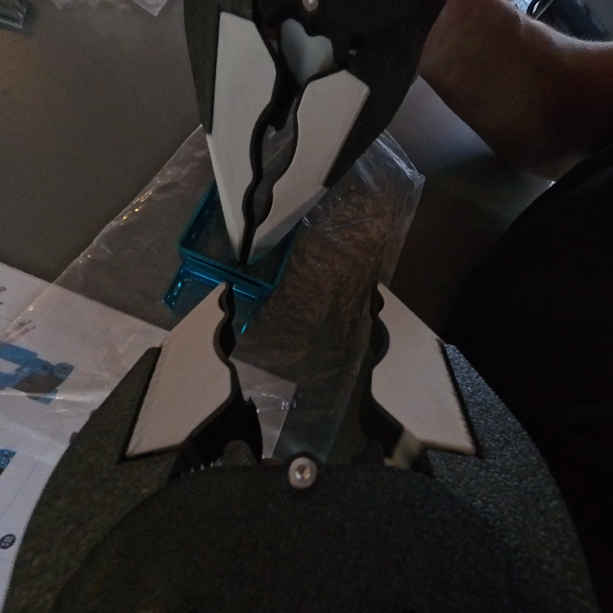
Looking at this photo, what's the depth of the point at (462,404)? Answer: 6.9 centimeters
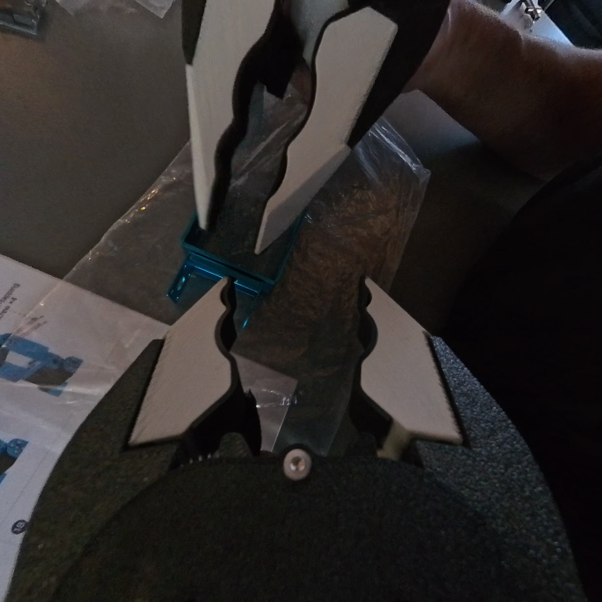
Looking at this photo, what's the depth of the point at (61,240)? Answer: 13.9 centimeters
